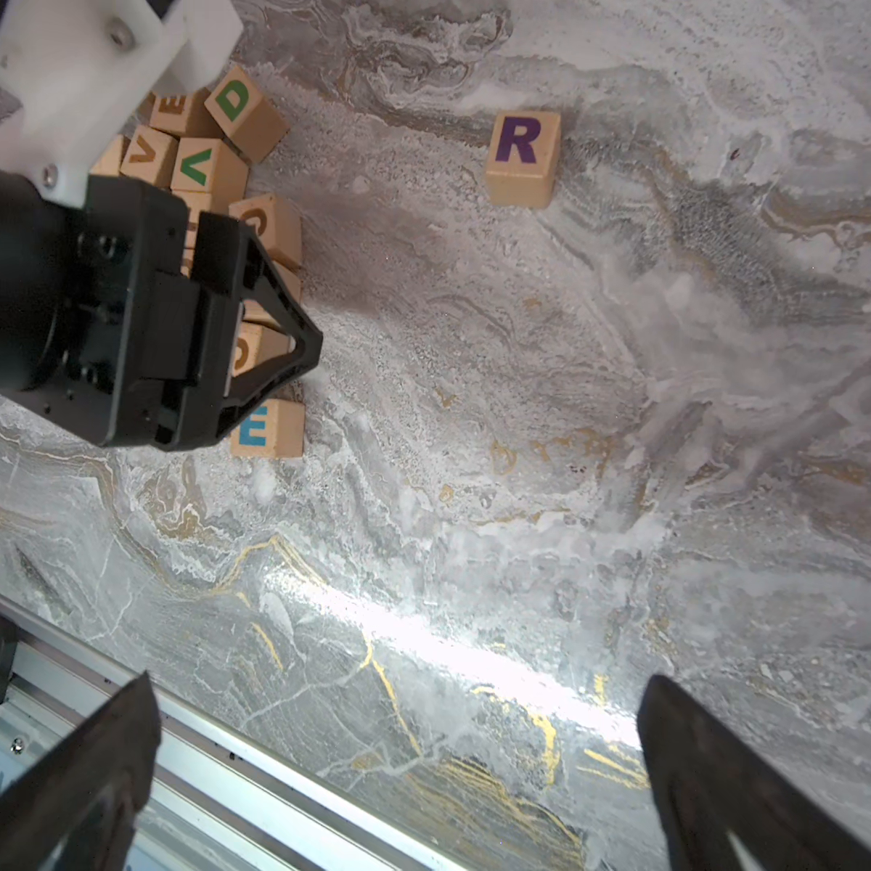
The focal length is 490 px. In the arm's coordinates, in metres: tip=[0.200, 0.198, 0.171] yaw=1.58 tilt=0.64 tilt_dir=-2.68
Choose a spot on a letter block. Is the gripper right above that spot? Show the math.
Letter block: pixel (523, 149)
Where the gripper would land: (492, 568)
Error right in the image ≈ 0.022 m
Error up in the image ≈ 0.183 m
Image right, in the arm's axes = (cos(yaw), sin(yaw)) = (cos(1.58), sin(1.58)) = (-0.009, 1.000)
Image up, in the arm's axes = (-sin(yaw), cos(yaw)) = (-1.000, -0.009)
Move = error right × image right + error up × image up = 0.022 × (-0.009, 1.000) + 0.183 × (-1.000, -0.009) = (-0.183, 0.020) m
Goal = tip + move = (0.200, 0.198) + (-0.183, 0.020) = (0.017, 0.218) m
Distance to move = √((-0.183)² + 0.020²) = 0.184 m
Lined up (within 0.02 m)? 0.184 ≥ 0.02, so no
